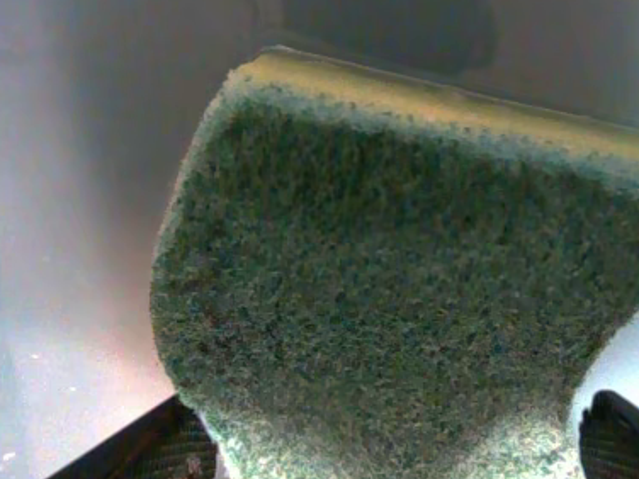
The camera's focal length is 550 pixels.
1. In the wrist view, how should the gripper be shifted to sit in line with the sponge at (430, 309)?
I'd say 5 mm to the right and 29 mm up.
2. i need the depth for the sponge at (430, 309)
Its depth is about 74 mm.
